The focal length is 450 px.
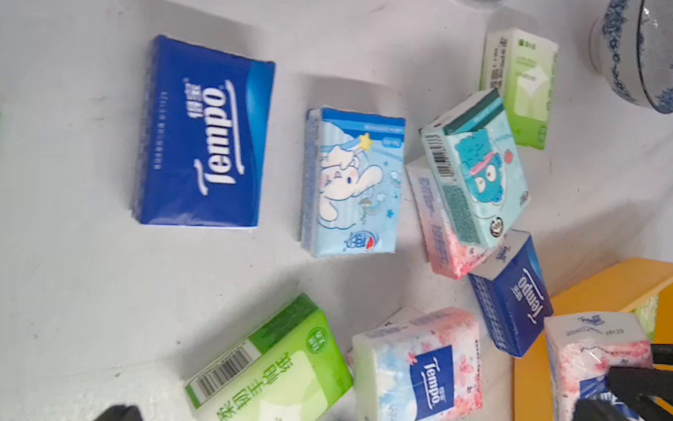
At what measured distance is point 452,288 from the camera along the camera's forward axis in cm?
33.7

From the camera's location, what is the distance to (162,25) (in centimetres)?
20.0

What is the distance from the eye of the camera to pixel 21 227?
18.7 centimetres

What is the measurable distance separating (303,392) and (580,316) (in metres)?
0.171

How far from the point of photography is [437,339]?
0.843ft

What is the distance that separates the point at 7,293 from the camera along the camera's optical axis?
0.620 feet

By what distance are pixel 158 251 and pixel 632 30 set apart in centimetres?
35.7

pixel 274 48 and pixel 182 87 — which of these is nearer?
pixel 182 87

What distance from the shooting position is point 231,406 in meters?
0.222

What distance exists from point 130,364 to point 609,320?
263 millimetres

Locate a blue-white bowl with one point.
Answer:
(648, 33)

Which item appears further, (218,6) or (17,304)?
(218,6)

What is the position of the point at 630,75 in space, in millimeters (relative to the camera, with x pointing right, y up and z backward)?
(230, 100, -344)

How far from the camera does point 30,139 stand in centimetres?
18.2

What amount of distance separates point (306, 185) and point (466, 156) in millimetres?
88

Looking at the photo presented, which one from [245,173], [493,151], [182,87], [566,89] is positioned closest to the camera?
[182,87]

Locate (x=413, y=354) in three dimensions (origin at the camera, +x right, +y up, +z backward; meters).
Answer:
(0.041, -0.070, -0.248)

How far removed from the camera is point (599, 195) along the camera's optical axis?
434mm
